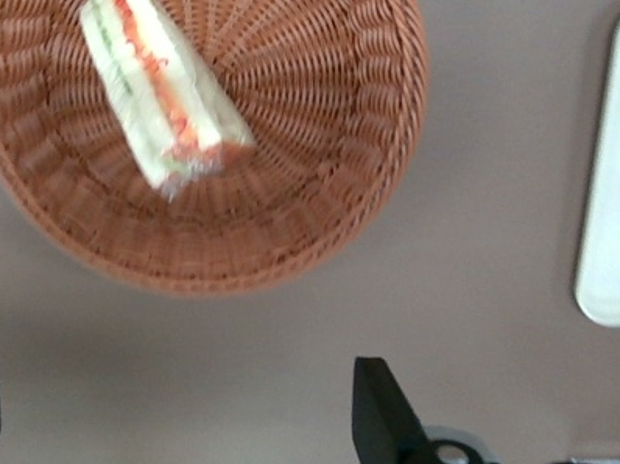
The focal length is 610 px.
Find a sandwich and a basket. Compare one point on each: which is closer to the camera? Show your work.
Sandwich: pixel (162, 80), depth: about 34.0 cm
Basket: pixel (346, 181), depth: about 42.7 cm
Depths: 34.0 < 42.7
Answer: sandwich
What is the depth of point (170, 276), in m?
0.43
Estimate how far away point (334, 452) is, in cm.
54.9
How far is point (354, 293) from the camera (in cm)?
49.6
